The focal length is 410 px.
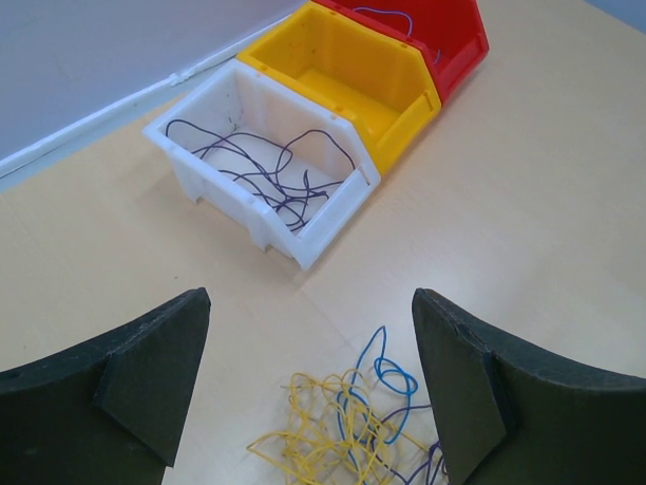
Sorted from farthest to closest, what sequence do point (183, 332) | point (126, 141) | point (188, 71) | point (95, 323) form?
point (188, 71), point (126, 141), point (95, 323), point (183, 332)

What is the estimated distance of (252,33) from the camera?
1.791 ft

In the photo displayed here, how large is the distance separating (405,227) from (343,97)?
0.182 meters

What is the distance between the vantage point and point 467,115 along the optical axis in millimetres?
484

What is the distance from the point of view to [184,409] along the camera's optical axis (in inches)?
4.77

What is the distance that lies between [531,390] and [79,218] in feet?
1.450

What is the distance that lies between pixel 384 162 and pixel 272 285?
0.522 feet

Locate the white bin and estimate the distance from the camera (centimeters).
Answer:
[325, 226], 36.4 centimeters

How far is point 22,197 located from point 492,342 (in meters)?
0.478

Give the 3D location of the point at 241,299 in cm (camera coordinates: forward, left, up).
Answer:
(37.1, 7.3, -5.1)

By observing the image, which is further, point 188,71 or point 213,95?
point 188,71

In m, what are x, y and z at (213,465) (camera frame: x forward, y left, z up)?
(0.307, 0.083, -0.168)

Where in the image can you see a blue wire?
(384, 370)

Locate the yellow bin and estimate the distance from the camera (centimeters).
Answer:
(399, 127), 41.0 centimeters

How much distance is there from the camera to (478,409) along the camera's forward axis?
85mm

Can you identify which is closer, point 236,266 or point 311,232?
point 311,232

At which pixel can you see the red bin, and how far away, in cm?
(462, 55), 46.3 cm

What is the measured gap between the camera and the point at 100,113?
1.554ft

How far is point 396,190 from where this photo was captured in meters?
0.431

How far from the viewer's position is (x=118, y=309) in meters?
0.364

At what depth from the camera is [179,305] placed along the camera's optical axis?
0.123 m
